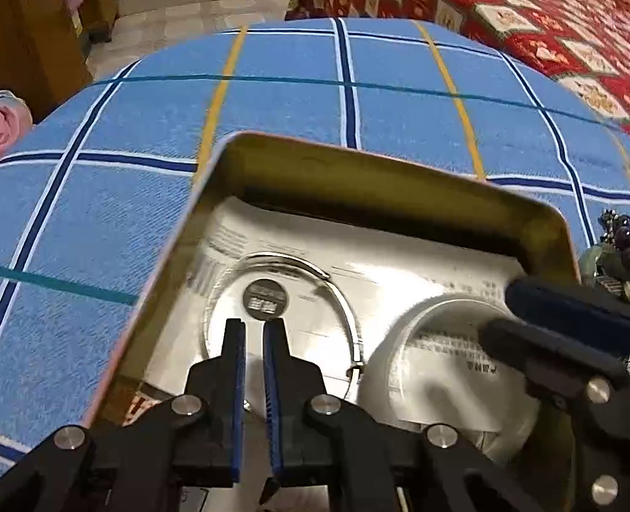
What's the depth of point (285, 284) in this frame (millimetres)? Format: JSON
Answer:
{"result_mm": 154}
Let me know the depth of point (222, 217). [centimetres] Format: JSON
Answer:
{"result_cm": 15.9}
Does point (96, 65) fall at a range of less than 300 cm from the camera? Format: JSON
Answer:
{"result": true}
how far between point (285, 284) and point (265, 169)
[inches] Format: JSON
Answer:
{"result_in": 1.9}
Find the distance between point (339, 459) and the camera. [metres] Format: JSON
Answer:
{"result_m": 0.068}
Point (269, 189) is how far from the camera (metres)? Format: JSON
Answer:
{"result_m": 0.164}
